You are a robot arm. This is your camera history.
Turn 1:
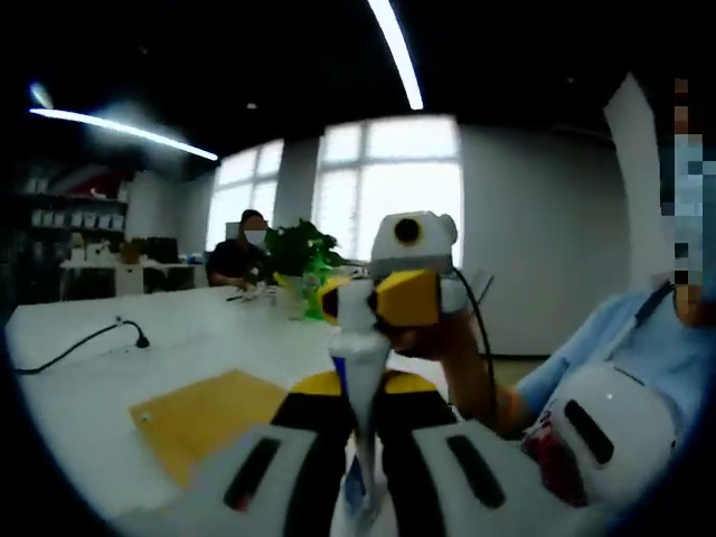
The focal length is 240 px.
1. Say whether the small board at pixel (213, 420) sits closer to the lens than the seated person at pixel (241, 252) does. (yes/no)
yes
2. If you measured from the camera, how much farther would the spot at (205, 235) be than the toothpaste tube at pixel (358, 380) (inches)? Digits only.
137.8
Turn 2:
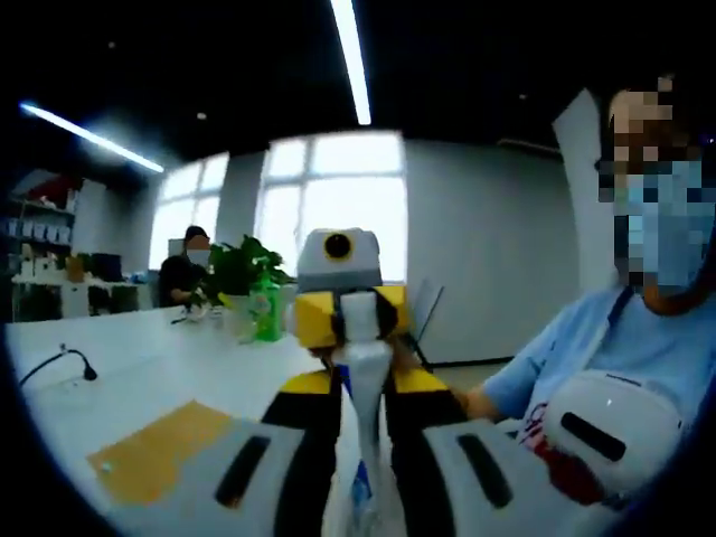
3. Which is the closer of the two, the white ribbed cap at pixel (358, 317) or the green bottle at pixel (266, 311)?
white ribbed cap
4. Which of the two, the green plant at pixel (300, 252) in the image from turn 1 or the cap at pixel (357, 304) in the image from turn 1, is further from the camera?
green plant
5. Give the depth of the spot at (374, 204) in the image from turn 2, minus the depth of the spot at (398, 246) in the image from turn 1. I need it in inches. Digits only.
88.2
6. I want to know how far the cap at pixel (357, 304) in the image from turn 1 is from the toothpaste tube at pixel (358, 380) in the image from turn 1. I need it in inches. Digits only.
1.2
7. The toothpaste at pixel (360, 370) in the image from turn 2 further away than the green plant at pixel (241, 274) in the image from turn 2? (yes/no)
no
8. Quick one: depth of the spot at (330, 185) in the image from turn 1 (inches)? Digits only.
107.6
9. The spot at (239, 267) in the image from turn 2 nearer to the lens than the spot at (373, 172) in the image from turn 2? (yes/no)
yes
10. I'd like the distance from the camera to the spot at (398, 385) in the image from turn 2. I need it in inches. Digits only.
3.6
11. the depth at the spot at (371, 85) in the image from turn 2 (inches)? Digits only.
78.1
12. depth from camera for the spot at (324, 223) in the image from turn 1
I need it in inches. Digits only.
108.7
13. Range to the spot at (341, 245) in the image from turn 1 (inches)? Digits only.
105.6
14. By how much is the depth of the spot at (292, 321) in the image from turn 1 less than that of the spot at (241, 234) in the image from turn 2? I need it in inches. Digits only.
72.4
